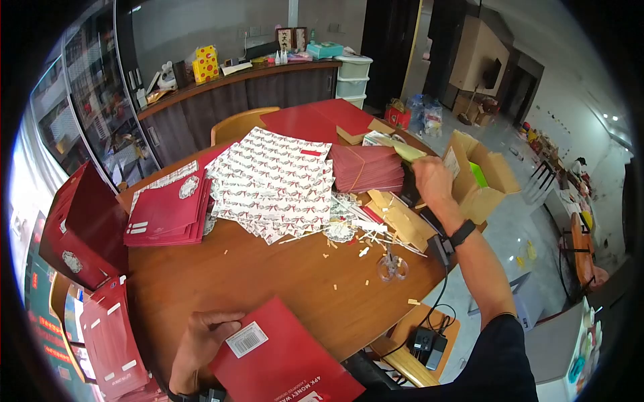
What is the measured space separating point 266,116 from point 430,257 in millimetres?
1972

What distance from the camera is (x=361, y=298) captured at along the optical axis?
359mm

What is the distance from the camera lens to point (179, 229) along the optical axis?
14.22 inches

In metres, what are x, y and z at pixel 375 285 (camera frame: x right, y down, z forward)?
(0.101, 0.148, 0.373)

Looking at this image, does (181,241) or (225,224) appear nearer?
(181,241)

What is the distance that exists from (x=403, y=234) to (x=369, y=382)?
45.0 centimetres

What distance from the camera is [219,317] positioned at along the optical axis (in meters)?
0.264

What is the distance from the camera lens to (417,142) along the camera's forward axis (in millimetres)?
688

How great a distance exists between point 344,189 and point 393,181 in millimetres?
131

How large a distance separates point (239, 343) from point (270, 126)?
1818mm

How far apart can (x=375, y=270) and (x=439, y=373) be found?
20.71 inches

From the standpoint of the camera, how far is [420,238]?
0.438 m

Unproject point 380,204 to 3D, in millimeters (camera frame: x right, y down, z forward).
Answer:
(140, -14, 494)

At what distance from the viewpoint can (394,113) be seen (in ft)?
6.367

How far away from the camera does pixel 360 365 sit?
477 millimetres

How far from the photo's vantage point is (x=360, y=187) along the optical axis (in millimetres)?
499

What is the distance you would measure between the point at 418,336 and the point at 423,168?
0.536 m

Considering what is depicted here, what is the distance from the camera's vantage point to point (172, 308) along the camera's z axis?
0.302 m

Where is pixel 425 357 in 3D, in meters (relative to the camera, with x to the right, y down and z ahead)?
(0.336, 0.490, 0.486)

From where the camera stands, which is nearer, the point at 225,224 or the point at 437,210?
the point at 437,210
